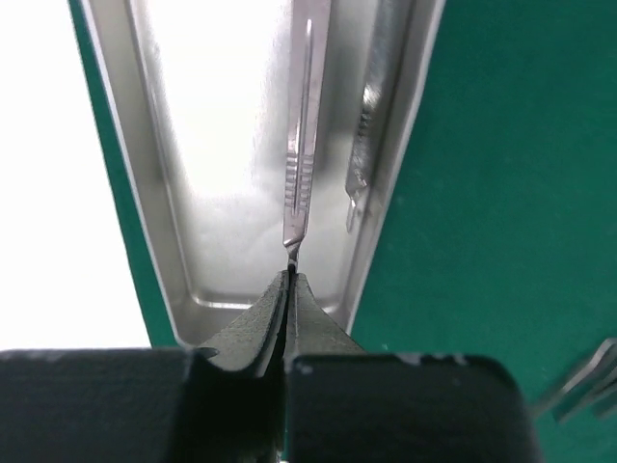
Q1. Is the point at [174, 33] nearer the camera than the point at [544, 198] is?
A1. yes

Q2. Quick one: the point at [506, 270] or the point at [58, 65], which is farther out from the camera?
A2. the point at [506, 270]

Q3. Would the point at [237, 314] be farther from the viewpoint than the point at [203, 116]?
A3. yes

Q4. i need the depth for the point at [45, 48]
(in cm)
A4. 12.7 centimetres

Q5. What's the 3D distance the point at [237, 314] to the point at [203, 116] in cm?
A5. 11.9 centimetres

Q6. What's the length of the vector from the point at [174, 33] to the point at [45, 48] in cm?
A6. 4.6 centimetres

